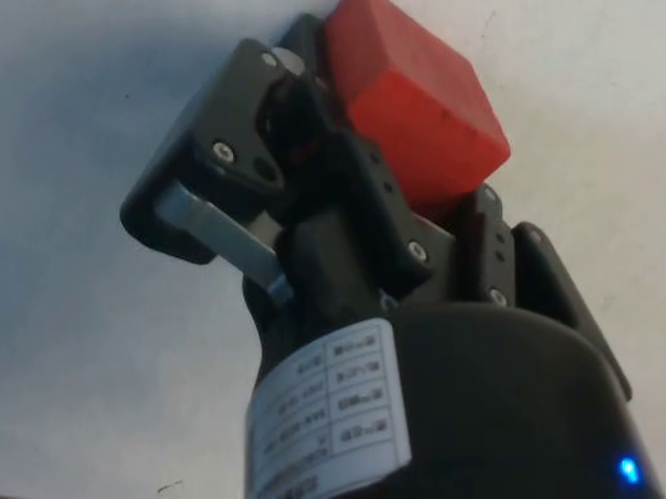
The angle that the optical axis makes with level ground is 45 degrees.
